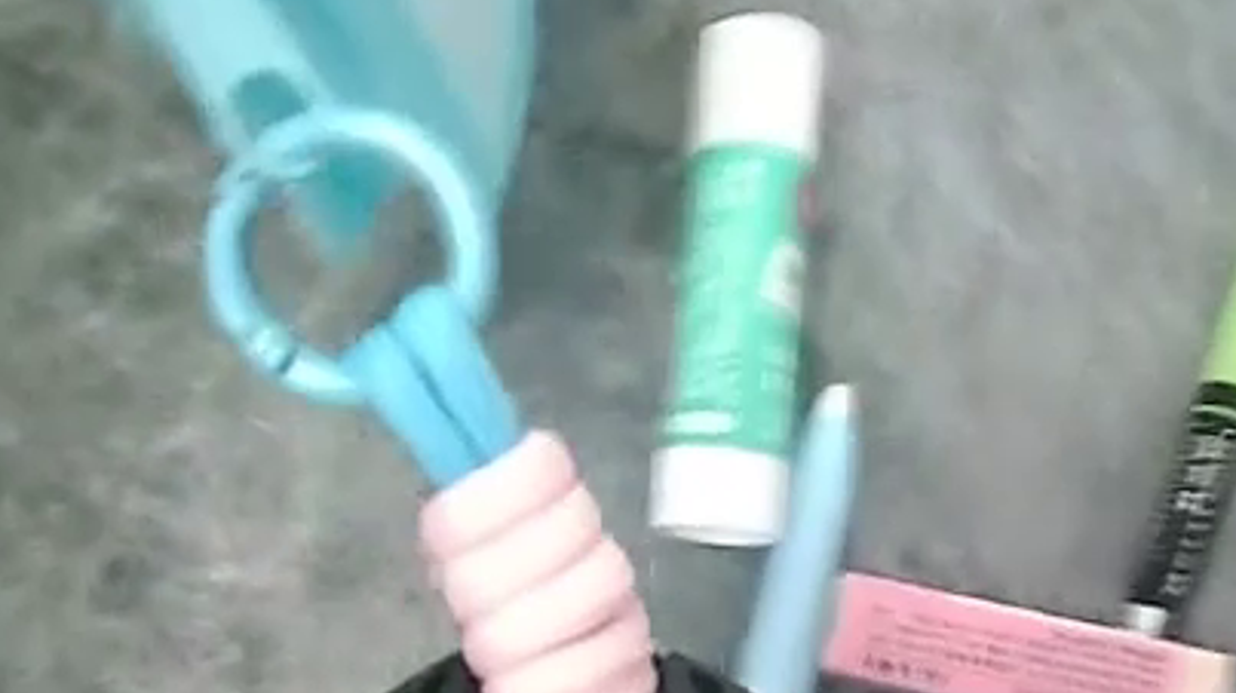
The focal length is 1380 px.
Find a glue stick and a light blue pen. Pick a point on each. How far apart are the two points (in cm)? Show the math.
Glue stick: pixel (756, 90), depth ≈ 20.9 cm
Light blue pen: pixel (795, 584), depth ≈ 20.8 cm
Difference in the image plane ≈ 7.5 cm
Depth difference = 20.9 - 20.8 = 0.1 cm
Distance = √(difference in the image plane² + depth difference²) = √(7.5² + 0.1²) = 7.5 cm
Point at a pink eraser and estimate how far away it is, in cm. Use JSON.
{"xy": [1102, 682], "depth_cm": 20.5}
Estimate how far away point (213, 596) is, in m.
0.201
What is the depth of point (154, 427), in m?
0.202
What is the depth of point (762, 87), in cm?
20.9
